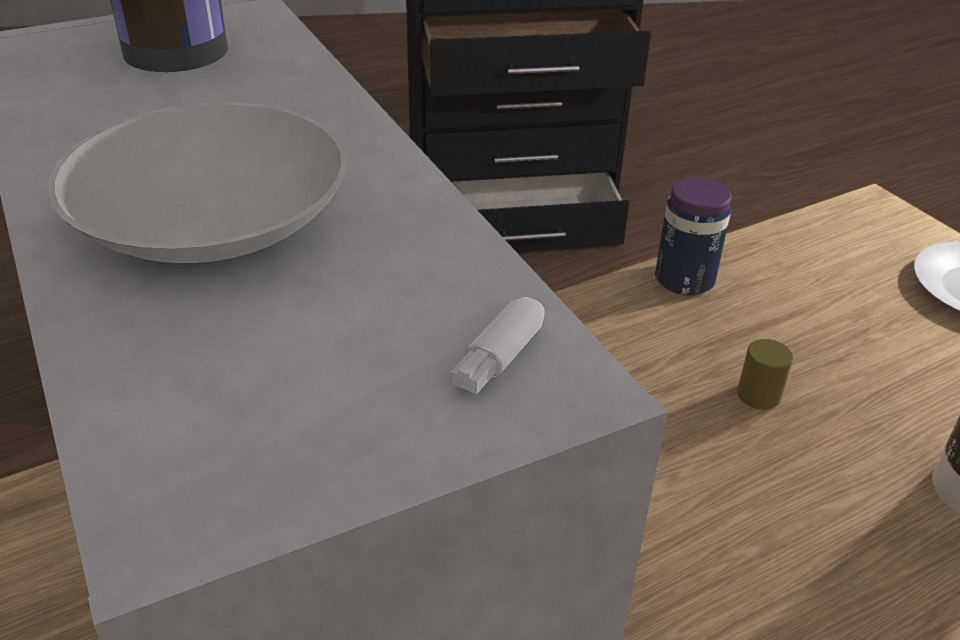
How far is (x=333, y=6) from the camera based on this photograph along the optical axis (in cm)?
373.7

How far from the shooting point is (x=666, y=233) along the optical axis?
45.14 inches

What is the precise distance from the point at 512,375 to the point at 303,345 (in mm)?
88

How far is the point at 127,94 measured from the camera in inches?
22.49

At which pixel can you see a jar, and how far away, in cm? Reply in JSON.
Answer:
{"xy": [693, 235], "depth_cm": 111.9}

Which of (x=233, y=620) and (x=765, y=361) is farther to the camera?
(x=765, y=361)

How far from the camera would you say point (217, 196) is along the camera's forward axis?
1.559 ft

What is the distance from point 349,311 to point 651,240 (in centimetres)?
221.2

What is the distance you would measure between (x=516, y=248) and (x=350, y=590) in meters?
2.148

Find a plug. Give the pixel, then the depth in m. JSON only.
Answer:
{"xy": [498, 344], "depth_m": 0.375}

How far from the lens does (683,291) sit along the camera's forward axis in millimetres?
1170

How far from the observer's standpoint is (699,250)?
44.52 inches

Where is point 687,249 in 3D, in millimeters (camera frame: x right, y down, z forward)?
(247, -84, 1133)

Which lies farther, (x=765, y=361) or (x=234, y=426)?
(x=765, y=361)

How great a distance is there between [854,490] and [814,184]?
6.716 feet

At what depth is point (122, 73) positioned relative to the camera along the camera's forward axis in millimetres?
594

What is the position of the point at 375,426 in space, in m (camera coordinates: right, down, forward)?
(-0.039, 0.040, 0.358)

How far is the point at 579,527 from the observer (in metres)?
0.385

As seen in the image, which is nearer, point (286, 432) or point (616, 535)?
point (286, 432)
